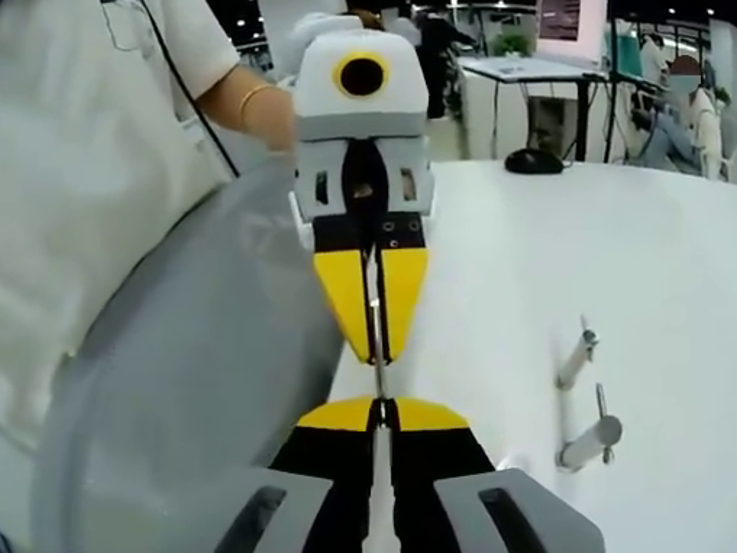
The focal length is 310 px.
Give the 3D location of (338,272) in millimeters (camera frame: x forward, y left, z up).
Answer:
(125, 12, 1)

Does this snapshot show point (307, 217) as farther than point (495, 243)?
No

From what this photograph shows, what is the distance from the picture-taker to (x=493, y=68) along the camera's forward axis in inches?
20.90

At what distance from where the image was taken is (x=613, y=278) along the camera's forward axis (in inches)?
10.26

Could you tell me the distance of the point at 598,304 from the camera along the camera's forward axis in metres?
0.244

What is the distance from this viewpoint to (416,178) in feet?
0.506

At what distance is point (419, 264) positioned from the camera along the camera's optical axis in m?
0.128

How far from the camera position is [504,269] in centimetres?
30.9

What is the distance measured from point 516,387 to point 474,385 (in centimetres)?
3.5

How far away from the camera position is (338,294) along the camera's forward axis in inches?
4.74

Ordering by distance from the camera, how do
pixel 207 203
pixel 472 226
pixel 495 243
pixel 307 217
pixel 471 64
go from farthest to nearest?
1. pixel 471 64
2. pixel 472 226
3. pixel 495 243
4. pixel 207 203
5. pixel 307 217

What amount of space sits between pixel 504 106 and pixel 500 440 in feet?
6.832

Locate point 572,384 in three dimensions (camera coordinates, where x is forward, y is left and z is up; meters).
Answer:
(0.191, -0.158, -0.086)

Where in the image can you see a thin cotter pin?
[378, 371]

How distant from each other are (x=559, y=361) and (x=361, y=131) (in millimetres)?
234

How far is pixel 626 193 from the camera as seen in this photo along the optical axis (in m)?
0.368

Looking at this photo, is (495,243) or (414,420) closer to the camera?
(414,420)

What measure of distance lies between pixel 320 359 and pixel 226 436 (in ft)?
0.424
